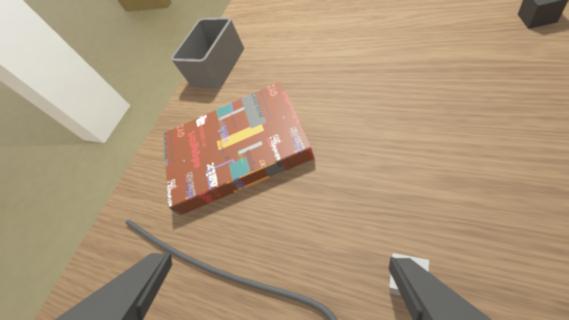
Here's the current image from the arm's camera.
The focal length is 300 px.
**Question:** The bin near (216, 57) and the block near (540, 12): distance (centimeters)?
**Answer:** 42.7 centimeters

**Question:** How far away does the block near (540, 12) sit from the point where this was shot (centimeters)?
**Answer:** 36.6 centimeters

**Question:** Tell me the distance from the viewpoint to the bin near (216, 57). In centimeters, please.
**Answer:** 47.0 centimeters

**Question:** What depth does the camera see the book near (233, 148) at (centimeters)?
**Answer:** 38.3 centimeters

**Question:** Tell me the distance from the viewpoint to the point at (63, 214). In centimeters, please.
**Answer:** 150.7 centimeters

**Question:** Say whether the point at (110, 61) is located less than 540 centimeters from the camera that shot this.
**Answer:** yes

